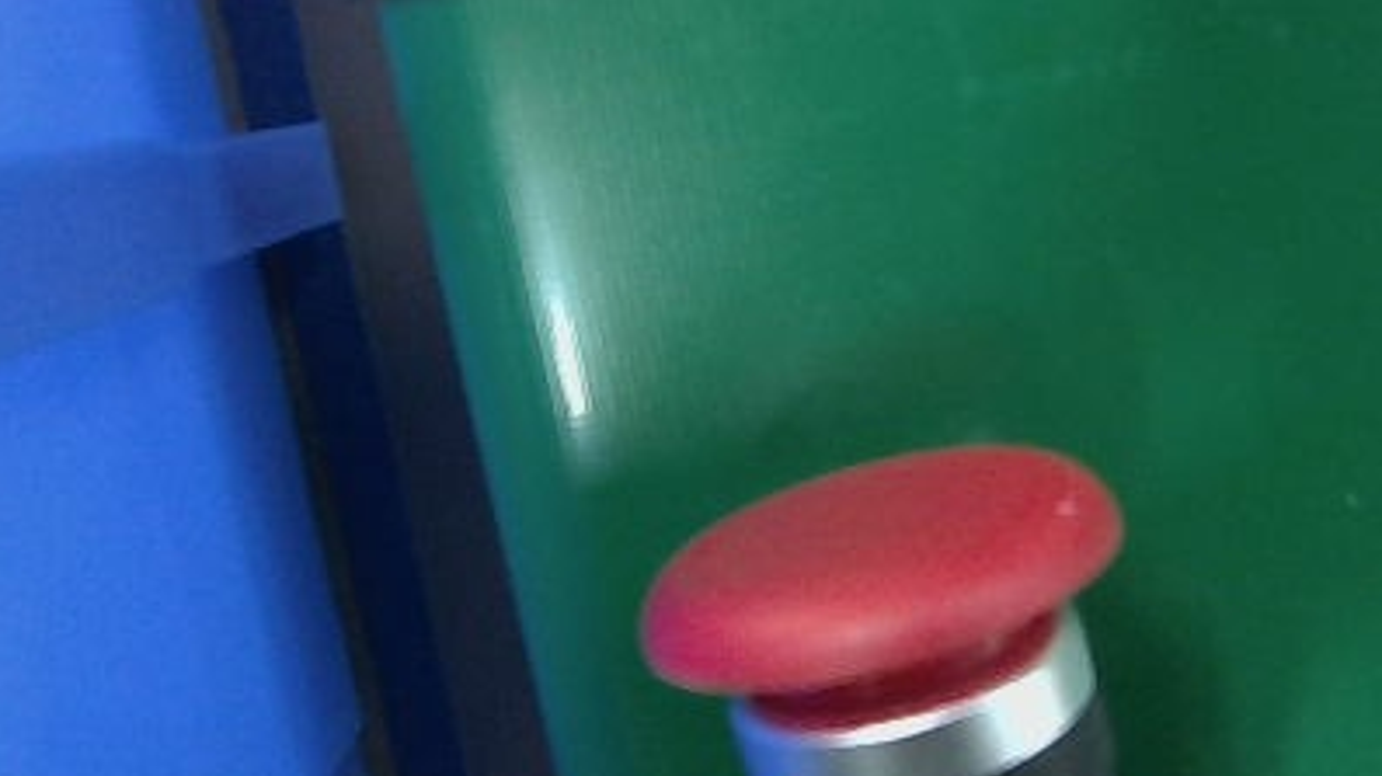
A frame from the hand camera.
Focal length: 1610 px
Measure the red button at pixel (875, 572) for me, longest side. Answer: 4.2 cm
